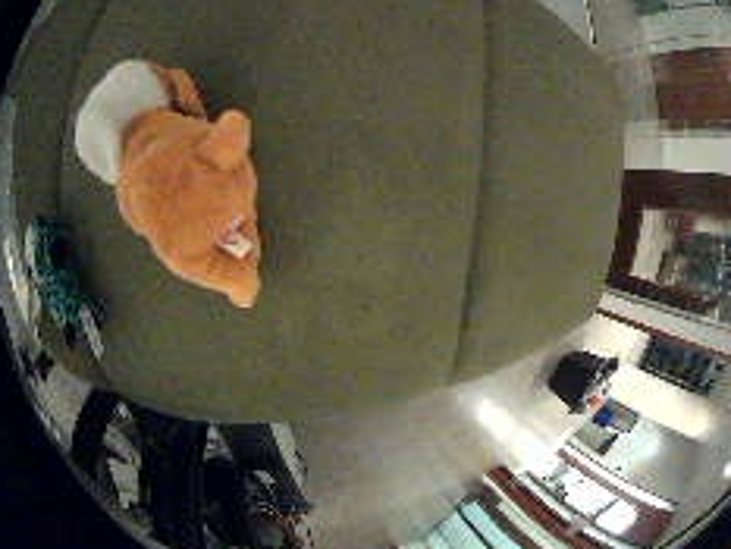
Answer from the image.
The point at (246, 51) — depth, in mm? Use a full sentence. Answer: Relative to the camera, the point at (246, 51) sits at a depth of 143 millimetres.
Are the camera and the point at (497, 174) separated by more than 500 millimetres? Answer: No
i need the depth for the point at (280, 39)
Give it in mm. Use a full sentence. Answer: The estimated depth of the point at (280, 39) from the camera is 144 millimetres.
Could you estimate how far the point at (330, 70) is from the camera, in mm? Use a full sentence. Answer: Measured from the camera, the point at (330, 70) is 168 millimetres away.
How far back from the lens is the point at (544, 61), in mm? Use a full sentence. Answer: The distance between the lens and the point at (544, 61) is 199 millimetres.
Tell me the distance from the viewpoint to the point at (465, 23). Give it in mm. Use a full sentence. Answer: By my estimate, the point at (465, 23) is 163 millimetres from the camera.
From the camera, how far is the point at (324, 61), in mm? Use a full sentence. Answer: By my estimate, the point at (324, 61) is 163 millimetres from the camera.
